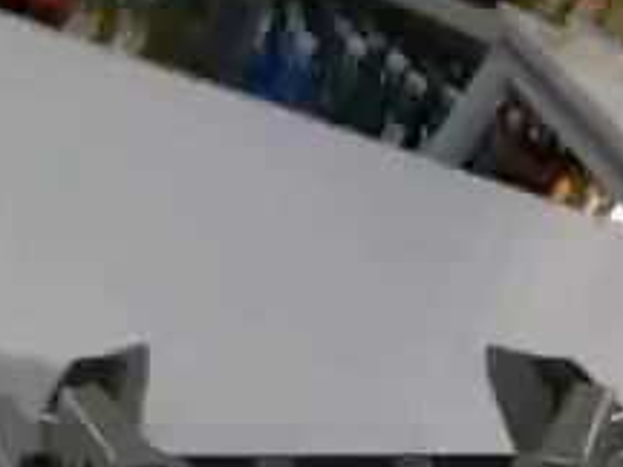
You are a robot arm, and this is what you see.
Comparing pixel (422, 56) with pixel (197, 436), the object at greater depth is pixel (422, 56).
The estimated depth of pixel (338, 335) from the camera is 437 mm.
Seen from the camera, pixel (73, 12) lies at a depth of 1296 mm.
